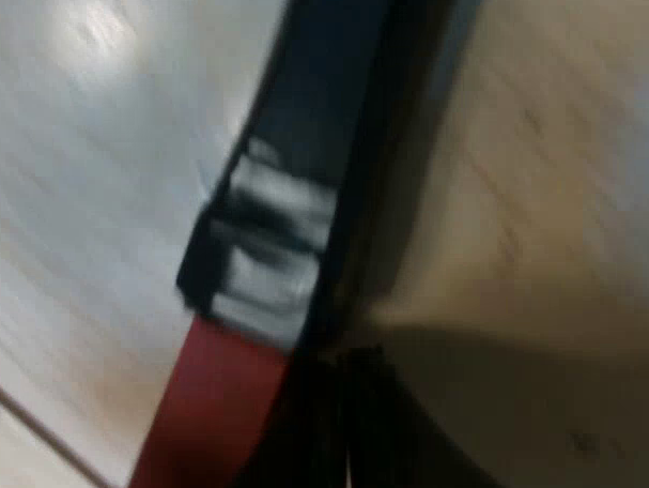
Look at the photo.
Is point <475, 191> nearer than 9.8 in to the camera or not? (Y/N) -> Y.
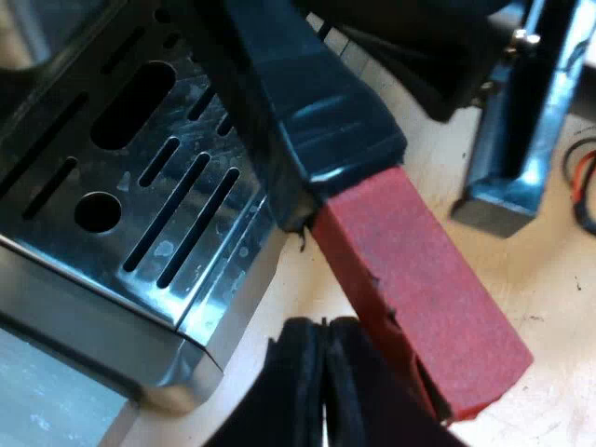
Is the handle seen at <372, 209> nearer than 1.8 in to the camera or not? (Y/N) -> N.
